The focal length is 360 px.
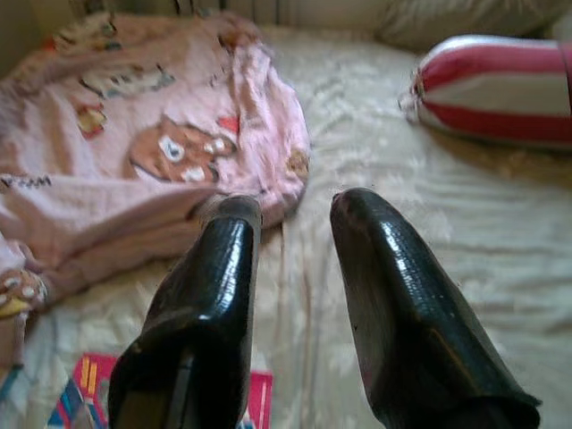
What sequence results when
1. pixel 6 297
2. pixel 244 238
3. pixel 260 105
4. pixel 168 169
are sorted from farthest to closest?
1. pixel 260 105
2. pixel 168 169
3. pixel 6 297
4. pixel 244 238

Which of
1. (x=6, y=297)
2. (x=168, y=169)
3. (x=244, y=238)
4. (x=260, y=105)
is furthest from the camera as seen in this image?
(x=260, y=105)

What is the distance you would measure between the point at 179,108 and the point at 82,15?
81.1cm

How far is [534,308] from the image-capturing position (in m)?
0.413

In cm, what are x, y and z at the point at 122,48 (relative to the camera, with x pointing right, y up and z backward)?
(-37.9, 38.2, -83.2)

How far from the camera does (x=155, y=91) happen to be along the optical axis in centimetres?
71.0

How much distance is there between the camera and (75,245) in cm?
37.3

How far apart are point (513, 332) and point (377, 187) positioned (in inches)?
10.55

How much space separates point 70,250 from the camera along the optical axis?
371 mm

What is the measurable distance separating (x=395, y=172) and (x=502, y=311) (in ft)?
0.884

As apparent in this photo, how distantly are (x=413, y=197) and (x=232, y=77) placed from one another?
0.462 metres

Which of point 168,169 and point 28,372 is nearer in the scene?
point 28,372

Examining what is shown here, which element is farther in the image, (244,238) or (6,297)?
(6,297)

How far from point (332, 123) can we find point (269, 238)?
335 mm

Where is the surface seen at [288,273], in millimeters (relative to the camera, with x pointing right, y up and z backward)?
(5, -76, -427)

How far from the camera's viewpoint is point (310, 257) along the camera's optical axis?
44.8cm

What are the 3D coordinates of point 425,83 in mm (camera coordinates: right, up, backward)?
(275, 246, -681)

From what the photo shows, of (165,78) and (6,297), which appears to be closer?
(6,297)

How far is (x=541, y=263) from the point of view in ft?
1.532

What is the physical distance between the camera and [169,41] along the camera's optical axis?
858 millimetres

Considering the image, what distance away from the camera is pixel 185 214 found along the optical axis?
1.363 feet

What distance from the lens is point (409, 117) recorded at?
2.436 ft

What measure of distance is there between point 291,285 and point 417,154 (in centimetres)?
37.9
